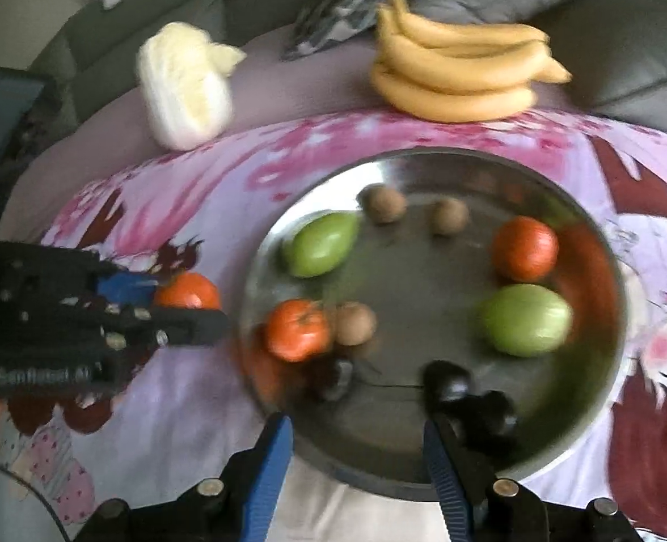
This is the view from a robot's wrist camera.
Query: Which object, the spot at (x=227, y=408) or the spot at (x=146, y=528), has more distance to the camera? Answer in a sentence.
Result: That's the spot at (x=227, y=408).
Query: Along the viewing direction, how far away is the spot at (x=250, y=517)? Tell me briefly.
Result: Roughly 0.063 m from the viewpoint.
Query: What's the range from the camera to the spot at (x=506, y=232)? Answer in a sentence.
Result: I'd say 0.195 m.
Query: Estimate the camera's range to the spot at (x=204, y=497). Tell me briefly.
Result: Looks like 0.066 m.
